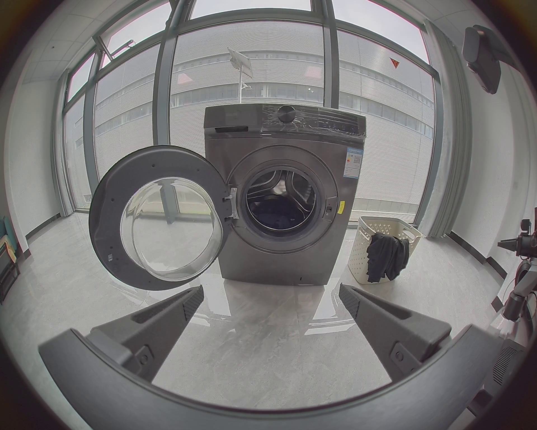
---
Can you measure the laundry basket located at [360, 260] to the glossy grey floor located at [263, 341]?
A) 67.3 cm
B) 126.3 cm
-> A
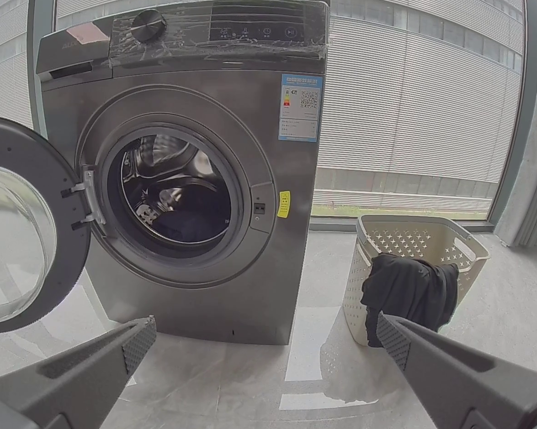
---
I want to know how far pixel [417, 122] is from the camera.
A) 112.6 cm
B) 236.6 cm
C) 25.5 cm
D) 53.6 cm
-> A
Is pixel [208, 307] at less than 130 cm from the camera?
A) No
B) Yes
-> B
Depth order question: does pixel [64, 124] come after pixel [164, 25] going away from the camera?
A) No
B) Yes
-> B
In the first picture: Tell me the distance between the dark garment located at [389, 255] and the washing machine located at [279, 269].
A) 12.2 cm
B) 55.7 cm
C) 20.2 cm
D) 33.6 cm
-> B
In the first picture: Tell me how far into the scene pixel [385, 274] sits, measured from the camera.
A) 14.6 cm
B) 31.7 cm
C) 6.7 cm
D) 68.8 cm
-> D
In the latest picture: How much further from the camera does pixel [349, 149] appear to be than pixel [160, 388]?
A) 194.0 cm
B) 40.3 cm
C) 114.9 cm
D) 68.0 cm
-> D
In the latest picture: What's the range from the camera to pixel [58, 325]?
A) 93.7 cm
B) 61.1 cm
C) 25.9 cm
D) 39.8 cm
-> B
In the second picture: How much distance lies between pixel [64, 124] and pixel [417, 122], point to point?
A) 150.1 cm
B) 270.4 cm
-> A
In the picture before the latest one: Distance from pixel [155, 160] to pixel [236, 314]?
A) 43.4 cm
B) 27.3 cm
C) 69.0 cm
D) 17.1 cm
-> C
